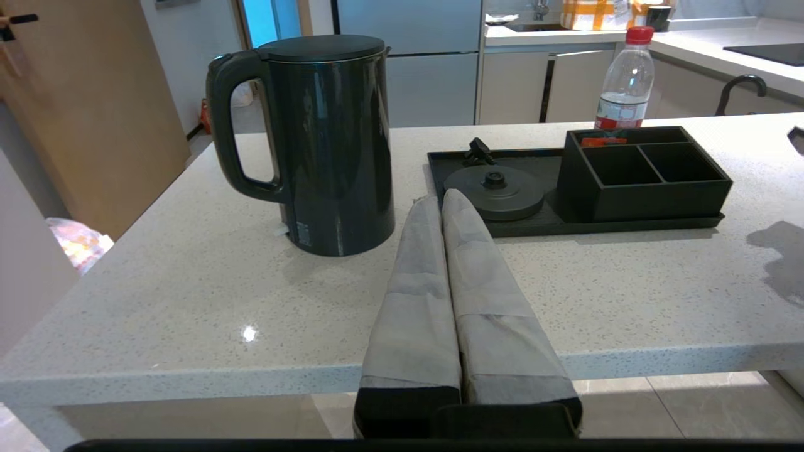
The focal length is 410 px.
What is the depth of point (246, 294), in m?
0.447
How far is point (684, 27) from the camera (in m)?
1.958
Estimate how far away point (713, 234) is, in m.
0.526
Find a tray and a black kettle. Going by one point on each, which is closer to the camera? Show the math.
Tray: at (556, 220), depth: about 55.3 cm
Black kettle: at (319, 73), depth: about 38.7 cm
Depths: 38.7 < 55.3
Closer: black kettle
